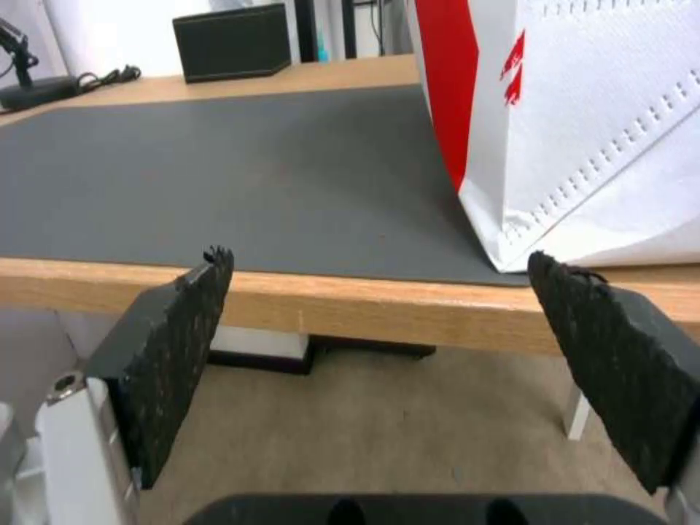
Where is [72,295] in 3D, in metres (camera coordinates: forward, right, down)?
(0.289, -0.228, 0.020)

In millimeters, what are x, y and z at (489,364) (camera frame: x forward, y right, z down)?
(1215, 478, 259)

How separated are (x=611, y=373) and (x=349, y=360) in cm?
121.4

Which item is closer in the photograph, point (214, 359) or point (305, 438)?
point (305, 438)

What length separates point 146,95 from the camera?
0.723 metres

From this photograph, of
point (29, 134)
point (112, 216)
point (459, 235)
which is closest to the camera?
point (459, 235)

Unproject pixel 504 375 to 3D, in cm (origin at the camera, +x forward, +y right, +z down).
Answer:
(117.7, 51.4, 27.8)

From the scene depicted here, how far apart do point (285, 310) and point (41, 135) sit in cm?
56.0

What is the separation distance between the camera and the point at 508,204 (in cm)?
20.2

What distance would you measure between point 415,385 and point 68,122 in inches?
40.24

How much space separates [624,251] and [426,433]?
0.942 meters

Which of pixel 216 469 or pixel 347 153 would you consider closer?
pixel 347 153

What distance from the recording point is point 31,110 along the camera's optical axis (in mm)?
711

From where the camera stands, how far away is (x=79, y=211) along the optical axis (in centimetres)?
34.2

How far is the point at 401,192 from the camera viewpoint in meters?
0.303

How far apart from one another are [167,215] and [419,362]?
41.51 inches

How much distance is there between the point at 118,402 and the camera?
0.074 m

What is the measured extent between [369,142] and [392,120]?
0.205ft

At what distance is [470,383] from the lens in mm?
1162

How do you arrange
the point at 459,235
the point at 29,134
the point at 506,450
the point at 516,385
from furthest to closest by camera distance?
the point at 516,385 > the point at 506,450 > the point at 29,134 > the point at 459,235

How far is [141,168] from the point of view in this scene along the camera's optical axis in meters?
0.404

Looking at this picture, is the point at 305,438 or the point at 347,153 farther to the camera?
the point at 305,438

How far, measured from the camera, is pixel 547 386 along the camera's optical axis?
3.730ft
